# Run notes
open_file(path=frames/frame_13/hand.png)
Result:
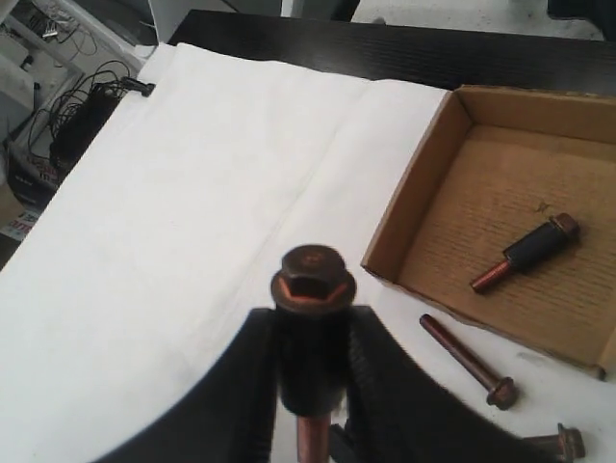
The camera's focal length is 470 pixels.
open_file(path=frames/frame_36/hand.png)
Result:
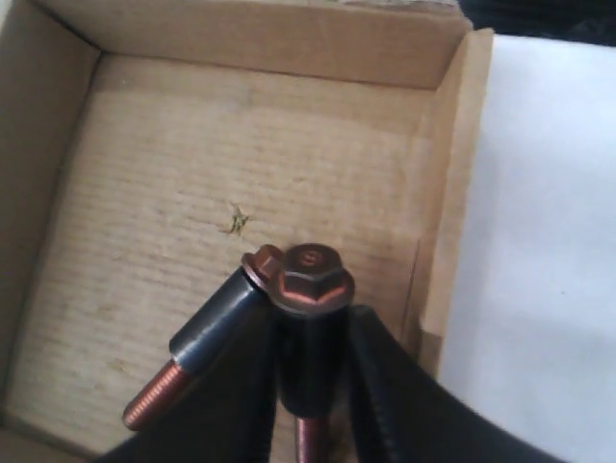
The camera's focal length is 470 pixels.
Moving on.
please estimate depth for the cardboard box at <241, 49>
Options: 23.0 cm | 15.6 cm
15.6 cm
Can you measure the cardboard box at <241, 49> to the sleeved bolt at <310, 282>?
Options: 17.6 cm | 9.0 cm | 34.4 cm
9.0 cm
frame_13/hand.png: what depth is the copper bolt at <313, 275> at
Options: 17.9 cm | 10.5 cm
10.5 cm
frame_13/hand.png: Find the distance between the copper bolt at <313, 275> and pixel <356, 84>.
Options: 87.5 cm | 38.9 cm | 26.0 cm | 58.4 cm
38.9 cm
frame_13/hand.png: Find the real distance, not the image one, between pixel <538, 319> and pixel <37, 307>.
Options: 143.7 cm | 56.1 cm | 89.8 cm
56.1 cm
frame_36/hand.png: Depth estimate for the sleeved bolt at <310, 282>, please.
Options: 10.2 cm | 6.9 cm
10.2 cm
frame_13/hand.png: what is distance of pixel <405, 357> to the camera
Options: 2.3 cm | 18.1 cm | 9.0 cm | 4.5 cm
9.0 cm
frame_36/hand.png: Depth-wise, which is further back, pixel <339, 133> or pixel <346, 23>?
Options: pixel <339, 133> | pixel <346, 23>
pixel <339, 133>
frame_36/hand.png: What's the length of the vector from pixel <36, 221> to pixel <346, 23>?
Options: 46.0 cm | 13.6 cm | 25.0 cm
13.6 cm
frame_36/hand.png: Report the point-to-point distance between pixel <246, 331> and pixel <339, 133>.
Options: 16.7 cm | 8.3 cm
8.3 cm
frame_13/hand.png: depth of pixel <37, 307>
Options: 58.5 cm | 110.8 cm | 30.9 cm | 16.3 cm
58.5 cm
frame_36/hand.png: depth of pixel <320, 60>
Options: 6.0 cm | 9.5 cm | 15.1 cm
15.1 cm
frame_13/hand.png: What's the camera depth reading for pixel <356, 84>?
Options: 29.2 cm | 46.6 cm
46.6 cm
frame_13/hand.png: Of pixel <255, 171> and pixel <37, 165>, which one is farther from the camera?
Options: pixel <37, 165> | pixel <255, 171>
pixel <37, 165>
